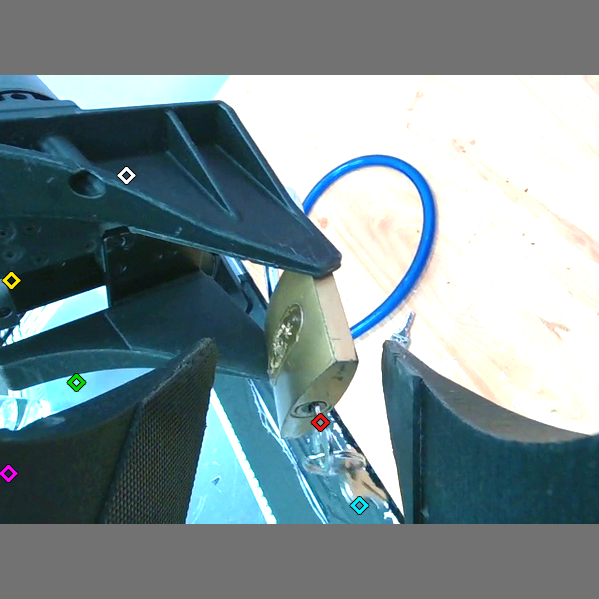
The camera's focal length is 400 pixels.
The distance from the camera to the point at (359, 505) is 37.1 cm.
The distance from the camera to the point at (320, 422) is 15.3 cm.
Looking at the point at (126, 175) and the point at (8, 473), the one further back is the point at (126, 175).
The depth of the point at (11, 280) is 16.3 cm.
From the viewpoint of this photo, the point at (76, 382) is 70.0 cm away.
